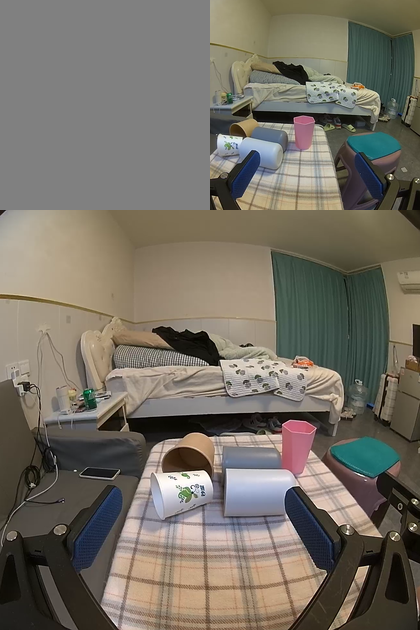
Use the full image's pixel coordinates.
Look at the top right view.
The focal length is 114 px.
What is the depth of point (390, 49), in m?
2.326
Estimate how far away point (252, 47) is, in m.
1.664
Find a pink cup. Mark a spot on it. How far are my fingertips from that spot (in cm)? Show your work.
Where the fingertips would meet: pixel (308, 150), depth ≈ 12.9 cm
Pink cup: pixel (303, 132), depth ≈ 33.3 cm
Ahead = object depth - fingertip depth = 33.3 - 12.9 = 20.4 cm
Right of the fingertips ≈ -1.2 cm
Down from the fingertips ≈ 0.3 cm
Straight-line distance = √(ahead² + right² + down²) = √(20.4² + (-1.2)² + 0.3²) = 20.4 cm
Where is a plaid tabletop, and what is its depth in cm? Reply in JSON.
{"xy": [300, 179], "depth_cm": 24.4}
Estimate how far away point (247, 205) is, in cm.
15.6
